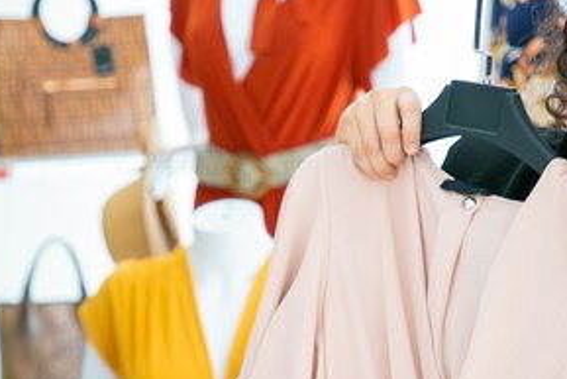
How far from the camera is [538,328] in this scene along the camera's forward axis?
1.52 meters

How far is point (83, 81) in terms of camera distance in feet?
11.5

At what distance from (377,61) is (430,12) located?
3.54ft

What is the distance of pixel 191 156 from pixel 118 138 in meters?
0.16

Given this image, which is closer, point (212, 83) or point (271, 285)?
point (271, 285)

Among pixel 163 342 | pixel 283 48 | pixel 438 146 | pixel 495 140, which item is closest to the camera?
pixel 495 140

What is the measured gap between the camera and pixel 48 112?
3.51 m

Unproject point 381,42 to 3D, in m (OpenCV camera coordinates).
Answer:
(0.19, -0.28, 3.13)

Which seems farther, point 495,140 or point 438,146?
point 438,146

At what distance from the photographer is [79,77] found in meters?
3.51

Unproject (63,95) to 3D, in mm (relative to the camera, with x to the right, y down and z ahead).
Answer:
(-474, -203, 3515)

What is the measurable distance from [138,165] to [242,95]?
48 cm

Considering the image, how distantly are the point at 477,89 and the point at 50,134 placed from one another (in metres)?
2.02

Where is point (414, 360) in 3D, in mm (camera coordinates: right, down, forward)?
(133, 173, 1640)

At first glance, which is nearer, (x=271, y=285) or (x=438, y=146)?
(x=271, y=285)

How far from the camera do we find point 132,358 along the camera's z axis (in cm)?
251

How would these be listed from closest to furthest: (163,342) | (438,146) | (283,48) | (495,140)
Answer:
(495,140)
(163,342)
(283,48)
(438,146)

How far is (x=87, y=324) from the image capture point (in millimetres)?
2575

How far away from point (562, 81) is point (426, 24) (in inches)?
97.8

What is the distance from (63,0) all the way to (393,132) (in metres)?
2.83

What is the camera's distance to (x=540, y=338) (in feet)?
4.98

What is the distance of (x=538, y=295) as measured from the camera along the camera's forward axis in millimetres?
1522

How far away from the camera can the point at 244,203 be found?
2.62 m
